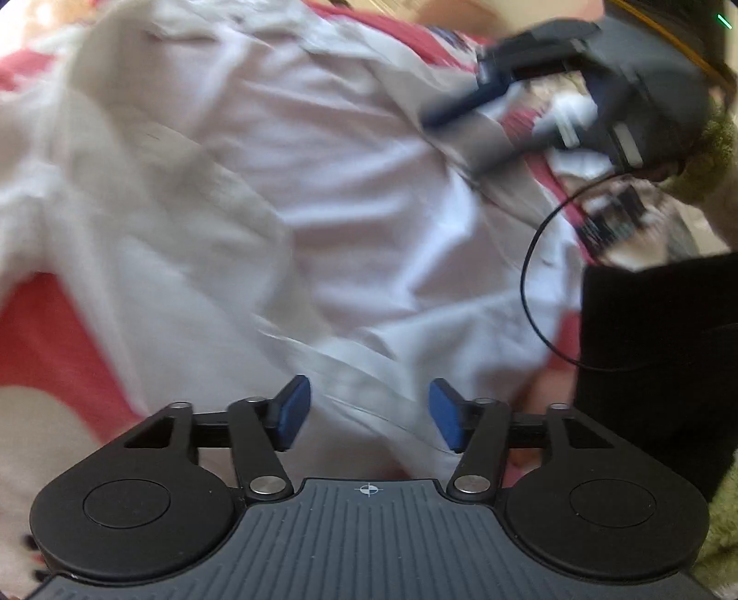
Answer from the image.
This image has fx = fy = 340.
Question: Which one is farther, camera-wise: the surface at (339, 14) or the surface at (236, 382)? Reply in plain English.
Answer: the surface at (339, 14)

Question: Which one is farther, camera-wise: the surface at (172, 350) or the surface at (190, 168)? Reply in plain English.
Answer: the surface at (190, 168)

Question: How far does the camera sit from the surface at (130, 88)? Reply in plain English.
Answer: Looks like 163 mm.

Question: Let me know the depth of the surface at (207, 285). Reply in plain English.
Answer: Approximately 175 mm.

